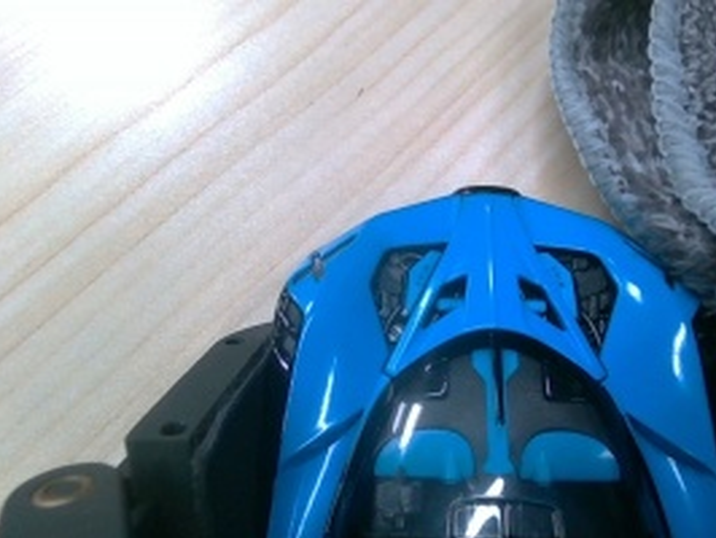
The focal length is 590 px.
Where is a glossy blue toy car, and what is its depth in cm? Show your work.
Pixel: (496, 512)
Edge pixels: (286, 414), (708, 419)
Apparent span = sqrt((708 - 286)^2 + (419 - 414)^2) = 422 px
Physical span ≈ 5.5 cm
Distance = focal length * physical span / apparent span = 590 * 5.5 / 422 = 7.7 cm
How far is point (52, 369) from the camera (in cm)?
10.8
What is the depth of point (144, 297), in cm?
11.3
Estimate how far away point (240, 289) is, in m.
0.11
